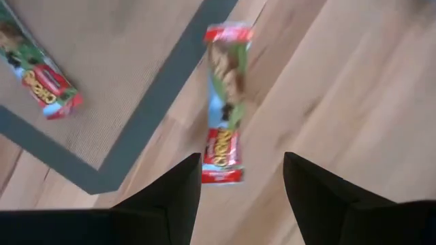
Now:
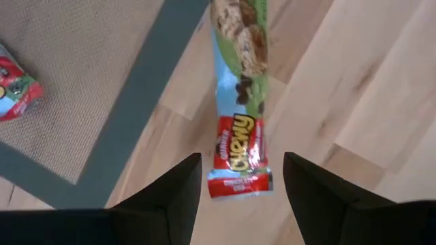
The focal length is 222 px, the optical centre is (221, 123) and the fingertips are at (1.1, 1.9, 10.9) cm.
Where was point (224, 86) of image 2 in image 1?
[214, 107]
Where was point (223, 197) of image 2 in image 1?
[207, 184]
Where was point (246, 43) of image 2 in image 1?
[231, 81]
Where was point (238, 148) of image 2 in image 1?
[221, 150]
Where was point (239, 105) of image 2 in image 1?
[223, 121]
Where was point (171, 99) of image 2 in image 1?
[176, 112]
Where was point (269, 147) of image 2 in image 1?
[242, 151]
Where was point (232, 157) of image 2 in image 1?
[216, 156]
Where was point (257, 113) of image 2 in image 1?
[234, 127]
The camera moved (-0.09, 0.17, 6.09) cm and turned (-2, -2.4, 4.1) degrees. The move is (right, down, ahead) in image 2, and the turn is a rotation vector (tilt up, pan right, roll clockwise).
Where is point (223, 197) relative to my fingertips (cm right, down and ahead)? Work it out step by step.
In image 1: (207, 184)
Lens distortion: small
With the camera's turn undone = (207, 184) rotated by (2, 2.4, -4.1) degrees = (220, 176)
Parallax in y = 176 - 197 = -21 px
Pixels from centre = 176 - 123 = 53 px
Depth = (focal length × move down - pixels from centre × move ahead) / parallax = (222 × 0.17 - 53 × 6.09) / (-21) = (37.74 - 322.77) / (-21) = -285.03 / (-21) = 13.6 cm
Right of the camera = (x - centre x) × depth / focal length = (223 - 221) × 13.6 / 222 = 0.1 cm
Down from the camera = (y - centre y) × depth / focal length = (197 - 123) × 13.6 / 222 = 4.5 cm
From the fingertips = (right, down, depth) - fingertips = (0.1, 4.5, 13.6) - (1.1, 1.9, 10.9) = (-1.0, 2.6, 2.7) cm
Would closing now pinch that exact spot? no
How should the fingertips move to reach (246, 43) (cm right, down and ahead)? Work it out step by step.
In image 1: (231, 81)
Lens distortion: small
With the camera's turn undone = (231, 81) rotated by (2, 2.4, -4.1) degrees = (237, 72)
Parallax in y = 72 - 43 = 29 px
Pixels from centre = 72 - 123 = -51 px
Depth = (focal length × move down - pixels from centre × move ahead) / parallax = (222 × 0.17 - (-51) × 6.09) / 29 = (37.74 - (-310.59)) / 29 = 348.33 / 29 = 12.0 cm
Right of the camera = (x - centre x) × depth / focal length = (246 - 221) × 12.0 / 222 = 1.4 cm
Down from the camera = (y - centre y) × depth / focal length = (43 - 123) × 12.0 / 222 = -4.3 cm
From the fingertips = (right, down, depth) - fingertips = (1.4, -4.3, 12.0) - (1.1, 1.9, 10.9) = (0.3, -6.2, 1.1) cm
Would closing now pinch that exact spot? no
